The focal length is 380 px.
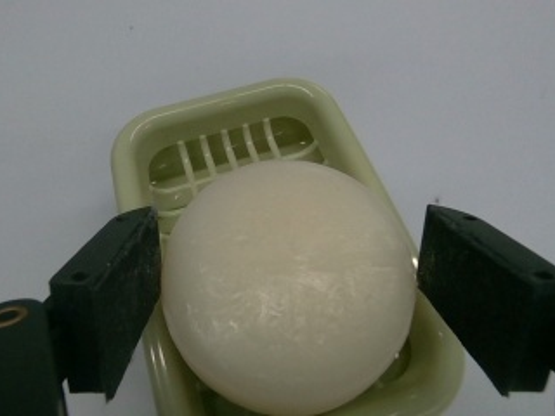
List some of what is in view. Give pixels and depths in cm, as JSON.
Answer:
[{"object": "green soap dish", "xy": [231, 117], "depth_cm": 14.4}]

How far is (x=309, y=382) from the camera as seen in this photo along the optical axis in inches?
2.66

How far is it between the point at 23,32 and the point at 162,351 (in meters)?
0.193

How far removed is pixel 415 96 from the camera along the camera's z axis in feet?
0.602

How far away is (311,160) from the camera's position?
15.0 cm

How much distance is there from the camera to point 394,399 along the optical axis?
10.1cm

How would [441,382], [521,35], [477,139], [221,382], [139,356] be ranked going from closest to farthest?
[221,382] → [441,382] → [139,356] → [477,139] → [521,35]

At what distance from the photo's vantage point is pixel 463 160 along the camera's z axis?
169 mm

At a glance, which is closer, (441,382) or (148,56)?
(441,382)

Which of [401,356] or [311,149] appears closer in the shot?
[401,356]

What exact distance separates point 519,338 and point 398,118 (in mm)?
127

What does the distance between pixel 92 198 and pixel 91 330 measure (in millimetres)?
106

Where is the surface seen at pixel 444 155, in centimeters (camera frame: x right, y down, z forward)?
(7.3, -2.3, 17.0)

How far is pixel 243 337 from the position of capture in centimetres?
6.8

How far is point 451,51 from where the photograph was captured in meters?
0.197

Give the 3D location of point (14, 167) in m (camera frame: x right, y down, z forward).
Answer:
(-0.117, -0.018, 0.158)

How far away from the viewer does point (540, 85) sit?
18.9 cm

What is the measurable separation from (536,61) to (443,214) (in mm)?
159
